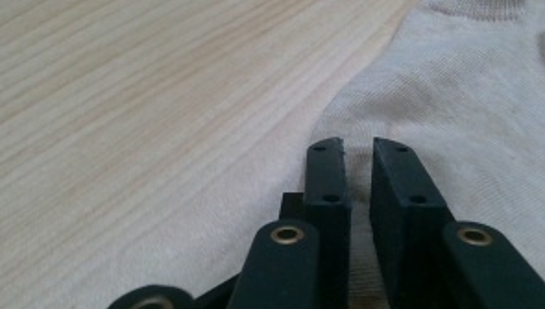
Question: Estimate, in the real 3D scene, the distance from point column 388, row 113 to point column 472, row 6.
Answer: Roughly 0.065 m.

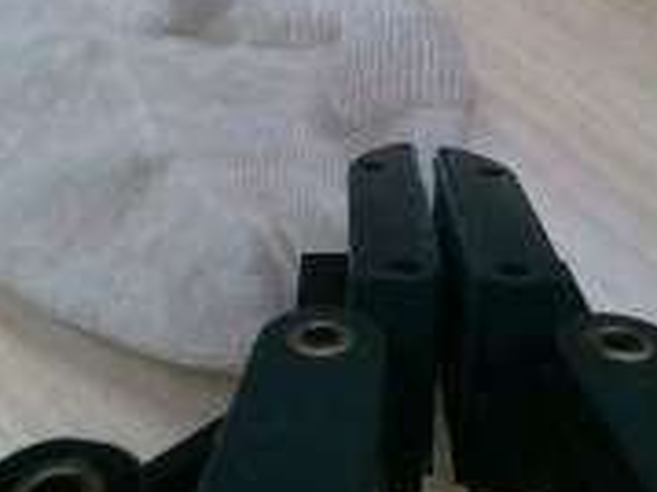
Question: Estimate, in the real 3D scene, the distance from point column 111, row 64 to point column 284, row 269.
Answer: Roughly 0.048 m.

